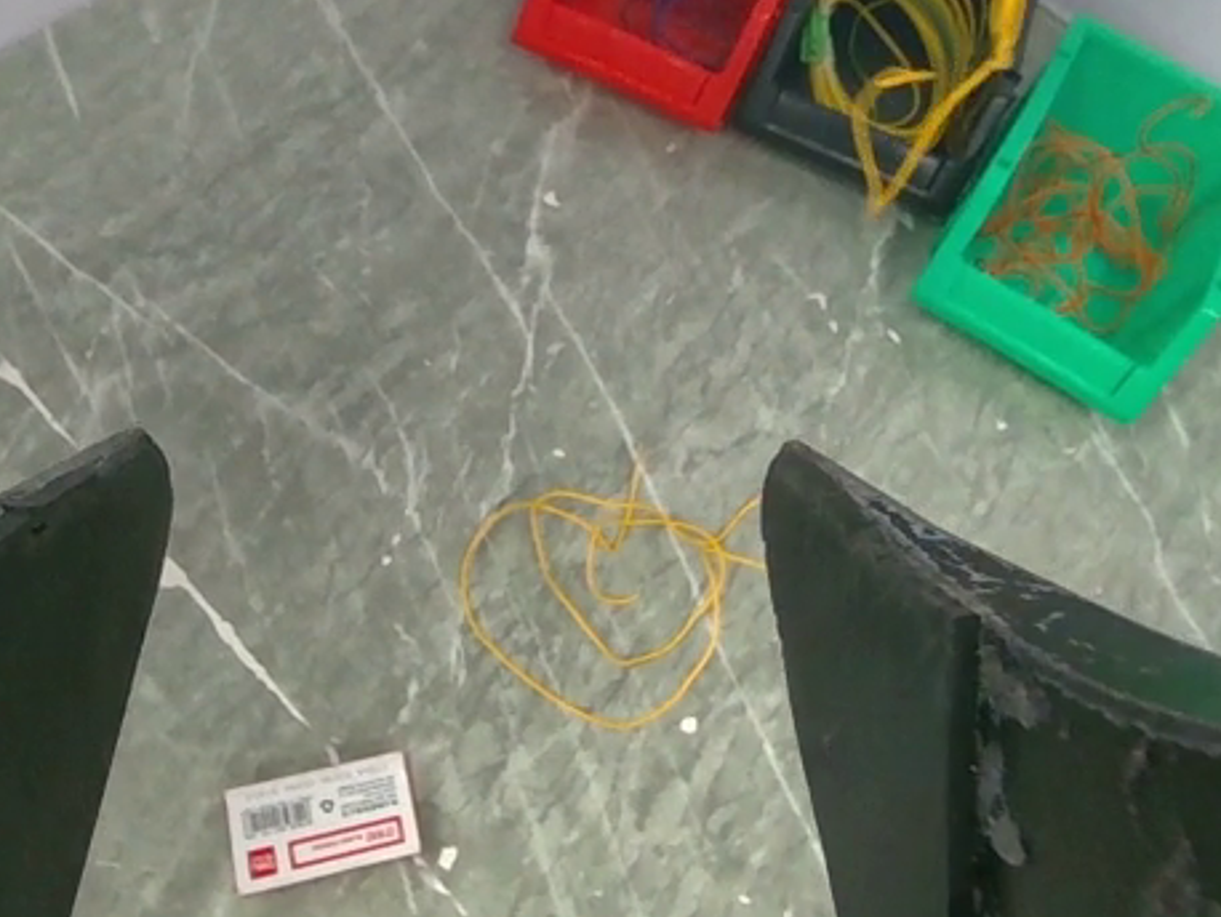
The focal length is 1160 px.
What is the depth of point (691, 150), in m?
0.629
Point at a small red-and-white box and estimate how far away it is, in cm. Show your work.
Pixel: (326, 822)
Edges: (232, 844), (411, 802)
Apparent size = sqrt((411 - 232)^2 + (844 - 802)^2) = 184 px
Real size ≈ 6.8 cm
Depth = focal length * real size / apparent size = 1160 * 6.8 / 184 = 42.9 cm
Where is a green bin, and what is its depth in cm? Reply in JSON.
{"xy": [1105, 89], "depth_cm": 61.0}
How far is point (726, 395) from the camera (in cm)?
56.0
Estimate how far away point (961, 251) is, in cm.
55.3
